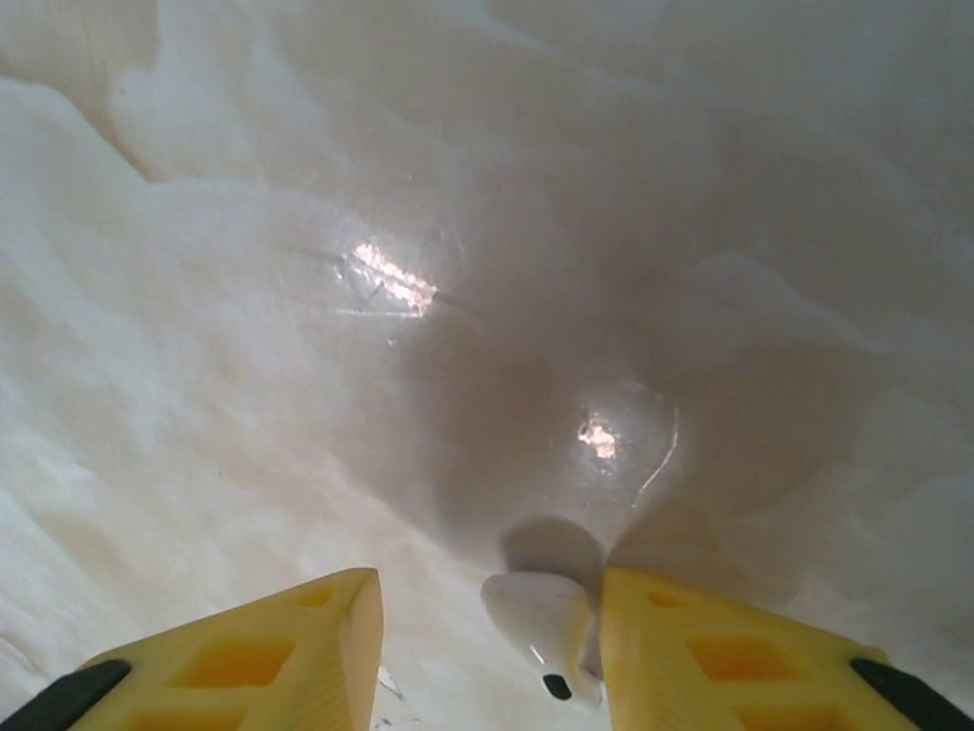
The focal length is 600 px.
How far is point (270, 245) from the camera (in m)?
0.082
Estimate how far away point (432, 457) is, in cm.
9.2
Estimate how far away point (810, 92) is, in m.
0.055
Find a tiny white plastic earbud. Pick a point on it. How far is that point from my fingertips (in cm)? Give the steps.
Where the fingertips would meet: pixel (491, 598), depth ≈ 9.3 cm
Tiny white plastic earbud: pixel (539, 609), depth ≈ 8.9 cm
Ahead = object depth − fingertip depth = 8.9 − 9.3 = -0.4 cm
Right of the fingertips ≈ 0.7 cm
Down from the fingertips ≈ 0.0 cm
Total distance = √(ahead² + right² + down²) = √((-0.4)² + 0.7² + 0.0²) = 0.8 cm
